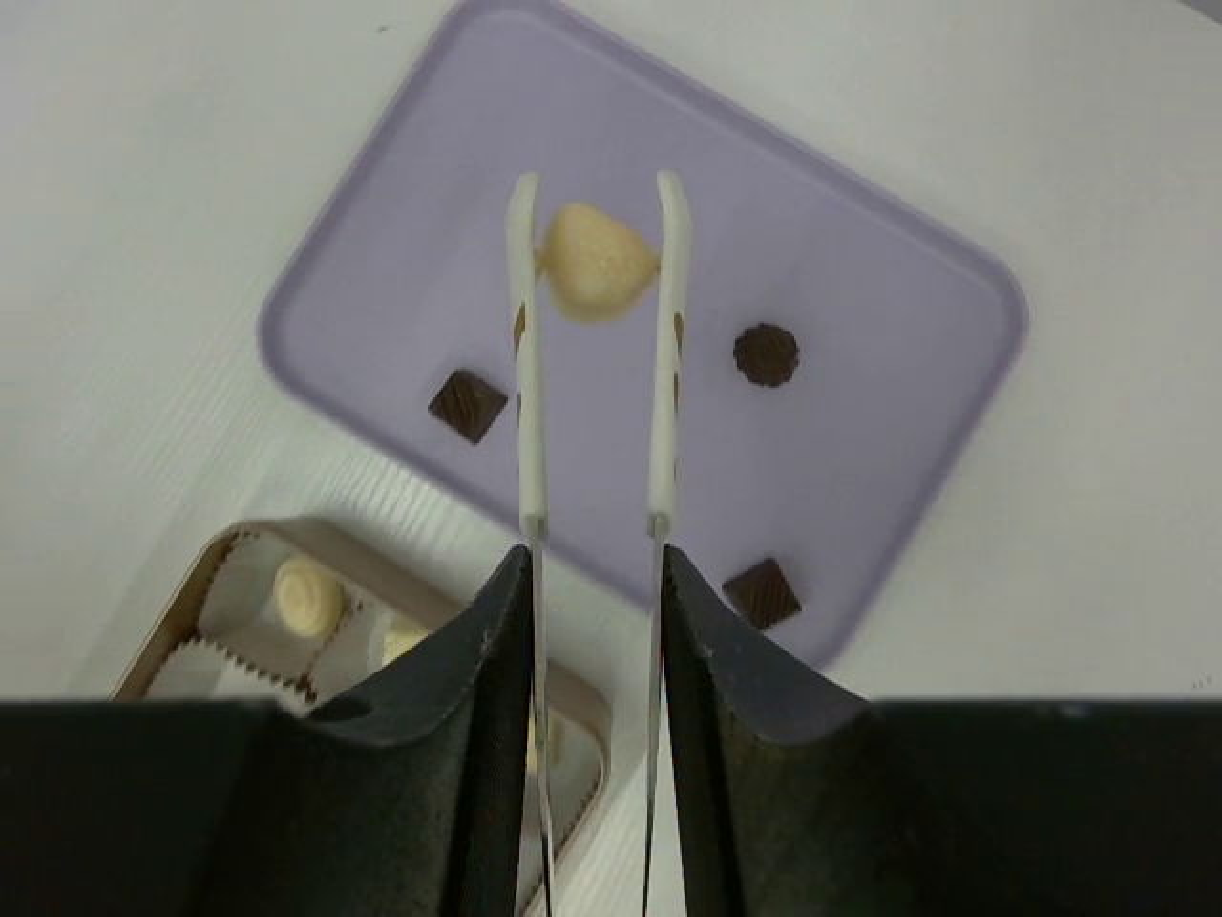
**Question:** In the wrist camera's frame, what's the left/right, up/down and forward/back translation from the round dark chocolate located at [766, 348] to the purple tray located at [816, 472]? (Unit: centimetres)
**Answer:** right by 2.5; down by 5.6; forward by 1.1

**Question:** Compared with 5.1 centimetres, is the round dark chocolate located at [766, 348] narrower?
**Answer:** yes

